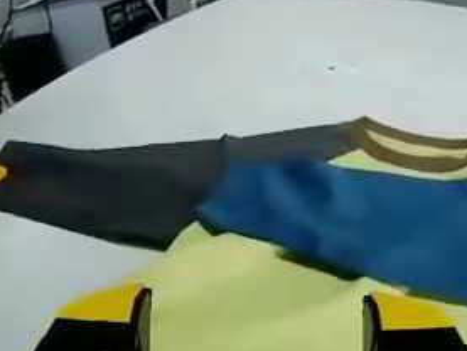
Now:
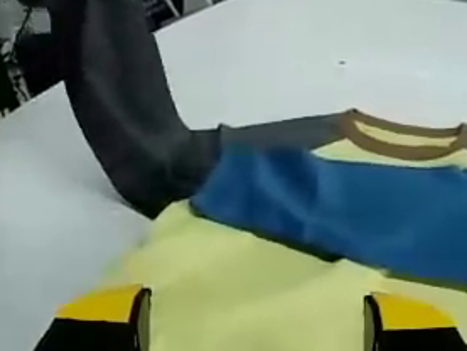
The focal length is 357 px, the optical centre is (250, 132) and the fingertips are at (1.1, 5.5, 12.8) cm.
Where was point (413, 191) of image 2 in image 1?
[431, 203]
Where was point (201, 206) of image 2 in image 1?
[210, 217]
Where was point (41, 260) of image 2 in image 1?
[36, 272]
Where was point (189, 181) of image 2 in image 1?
[195, 191]
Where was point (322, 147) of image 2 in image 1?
[336, 158]
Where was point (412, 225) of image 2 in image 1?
[430, 240]
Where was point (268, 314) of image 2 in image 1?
[281, 333]
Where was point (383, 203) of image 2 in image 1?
[401, 216]
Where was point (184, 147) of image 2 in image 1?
[187, 157]
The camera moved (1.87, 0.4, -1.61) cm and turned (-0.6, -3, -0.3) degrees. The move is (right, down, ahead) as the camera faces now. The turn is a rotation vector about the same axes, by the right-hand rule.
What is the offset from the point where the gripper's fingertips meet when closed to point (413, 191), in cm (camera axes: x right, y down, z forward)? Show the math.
Match in image 1: (431, 203)
Lens distortion: too large to triangulate
Depth by eye ≈ 26.0 cm
Right of the camera ≈ 13.0 cm
Down from the camera ≈ 4.6 cm
From the fingertips = (right, down, depth) - fingertips = (13.0, 4.6, 26.0) - (1.1, 5.5, 12.8) = (11.9, -0.9, 13.2) cm
Would closing now pinch that exact spot? no
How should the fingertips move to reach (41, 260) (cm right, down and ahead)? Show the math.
Match in image 1: (36, 272)
Lens distortion: too large to triangulate
Depth by eye ≈ 24.3 cm
Right of the camera ≈ -17.2 cm
Down from the camera ≈ 10.5 cm
From the fingertips = (right, down, depth) - fingertips = (-17.2, 10.5, 24.3) - (1.1, 5.5, 12.8) = (-18.3, 5.0, 11.5) cm
Would closing now pinch that exact spot? no
